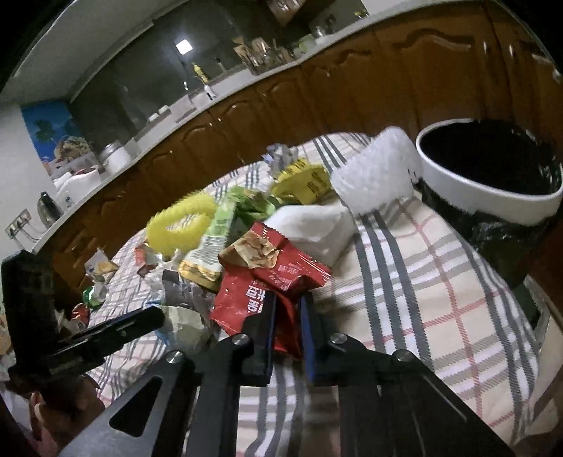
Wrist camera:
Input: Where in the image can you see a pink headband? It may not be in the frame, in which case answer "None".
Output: None
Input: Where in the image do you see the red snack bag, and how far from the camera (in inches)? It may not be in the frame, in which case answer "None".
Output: 271,278, 5 inches
